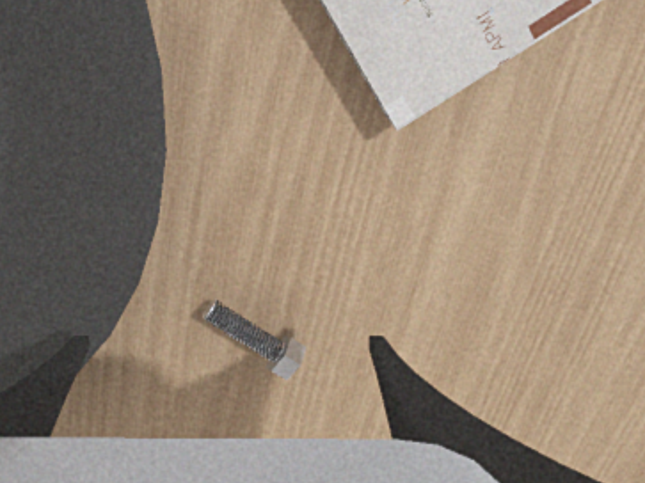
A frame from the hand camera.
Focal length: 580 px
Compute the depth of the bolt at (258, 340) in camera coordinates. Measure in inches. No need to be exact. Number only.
7
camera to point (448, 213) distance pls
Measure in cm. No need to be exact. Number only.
18
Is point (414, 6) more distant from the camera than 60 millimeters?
Yes.
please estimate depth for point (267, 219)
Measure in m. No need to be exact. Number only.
0.18
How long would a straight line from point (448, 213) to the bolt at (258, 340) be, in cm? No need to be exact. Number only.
7
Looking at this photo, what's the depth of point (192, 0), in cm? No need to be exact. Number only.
15
